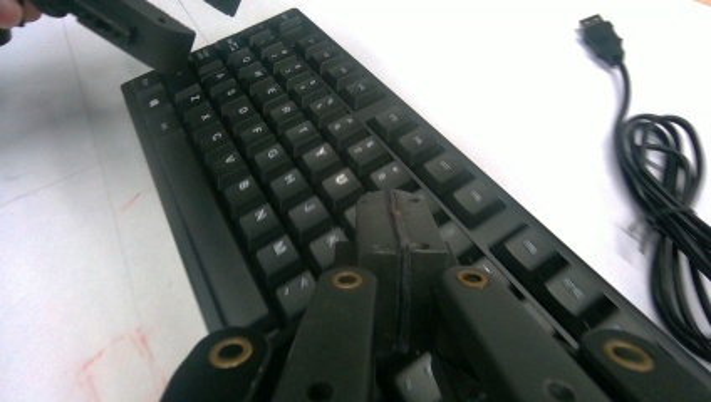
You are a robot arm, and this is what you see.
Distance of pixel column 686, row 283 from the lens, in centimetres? 13.9
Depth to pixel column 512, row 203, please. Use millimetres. 147
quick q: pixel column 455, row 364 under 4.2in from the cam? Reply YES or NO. YES
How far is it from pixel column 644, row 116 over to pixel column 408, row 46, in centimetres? 14.1
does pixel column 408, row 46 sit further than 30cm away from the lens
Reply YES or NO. NO
